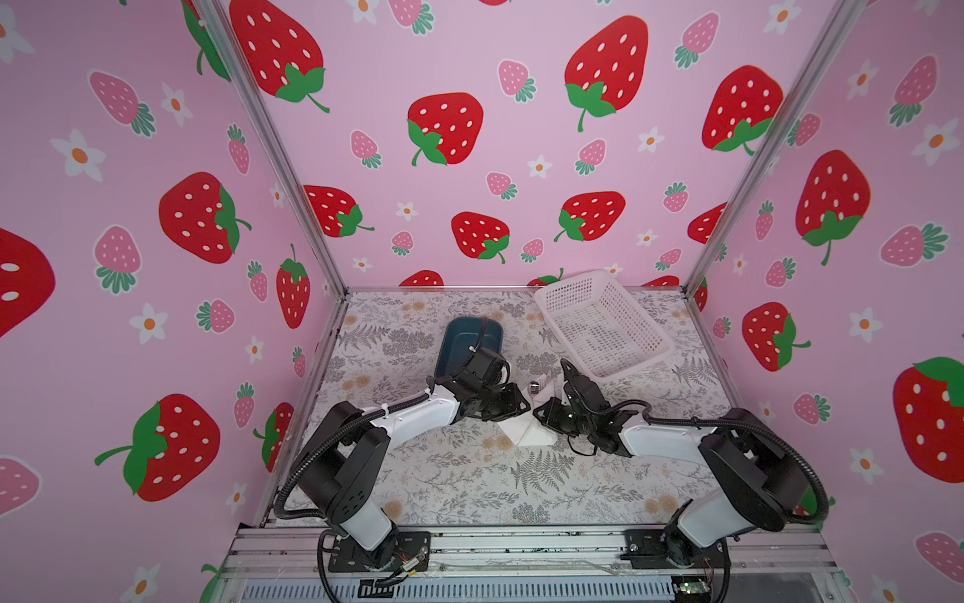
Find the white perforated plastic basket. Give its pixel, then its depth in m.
(605, 333), 1.123 m
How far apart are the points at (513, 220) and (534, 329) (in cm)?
33.4
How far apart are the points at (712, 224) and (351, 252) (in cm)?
111.1
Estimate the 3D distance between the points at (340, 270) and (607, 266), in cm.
89.3
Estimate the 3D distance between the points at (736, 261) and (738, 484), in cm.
79.5
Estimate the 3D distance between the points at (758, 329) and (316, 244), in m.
1.25
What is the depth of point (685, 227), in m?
1.11
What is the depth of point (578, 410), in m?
0.74
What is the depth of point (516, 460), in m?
0.88
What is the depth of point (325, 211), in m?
1.04
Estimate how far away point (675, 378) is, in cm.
102.8
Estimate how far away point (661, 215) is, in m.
1.07
